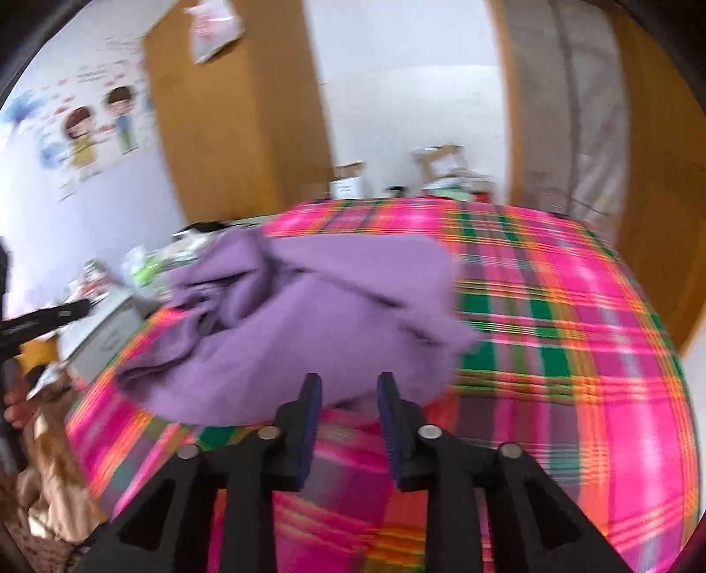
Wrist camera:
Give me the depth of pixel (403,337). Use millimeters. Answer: Around 187 millimeters
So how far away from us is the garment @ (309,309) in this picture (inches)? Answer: Around 8.9 inches
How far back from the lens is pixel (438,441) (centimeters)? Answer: Around 7.1 centimeters
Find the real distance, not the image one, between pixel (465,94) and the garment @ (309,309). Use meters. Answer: Around 1.336 meters
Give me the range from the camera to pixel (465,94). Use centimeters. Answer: Around 88.6 centimeters
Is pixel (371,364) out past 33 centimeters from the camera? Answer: No
